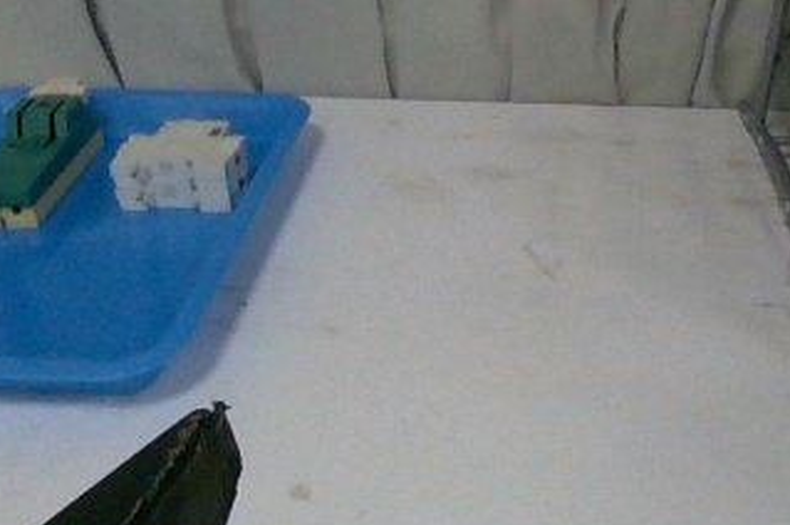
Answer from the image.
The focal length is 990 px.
**Question:** Which way, left or right in the camera view, would the green-topped block seen at (33,159) need to slide to close the horizontal gap with the white block seen at (182,167)?
**Answer:** right

**Question:** From the camera's view, which side of the white block seen at (182,167) should you push, left or right, to slide it away from the green-topped block seen at (33,159)?
**Answer:** left

